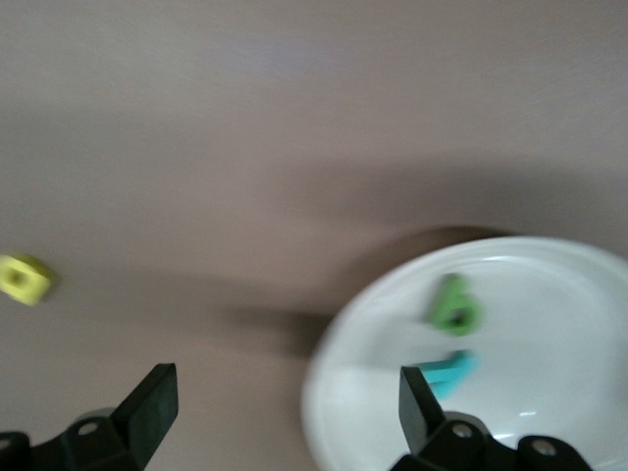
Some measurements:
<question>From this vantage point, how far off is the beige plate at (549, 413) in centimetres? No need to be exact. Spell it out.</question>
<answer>twenty-three centimetres</answer>
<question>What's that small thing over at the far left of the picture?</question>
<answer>a small yellow block with a round mark</answer>
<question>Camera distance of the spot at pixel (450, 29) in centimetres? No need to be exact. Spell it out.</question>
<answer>seventeen centimetres</answer>
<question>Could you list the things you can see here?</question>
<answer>white plate, green piece, turquoise piece, yellow block, black gripper fingers</answer>
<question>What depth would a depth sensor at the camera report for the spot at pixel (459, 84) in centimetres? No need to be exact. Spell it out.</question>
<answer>eighteen centimetres</answer>
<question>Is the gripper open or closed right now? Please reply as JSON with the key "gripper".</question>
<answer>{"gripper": "open"}</answer>
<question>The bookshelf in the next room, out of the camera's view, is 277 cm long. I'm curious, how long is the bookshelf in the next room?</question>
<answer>277 cm</answer>
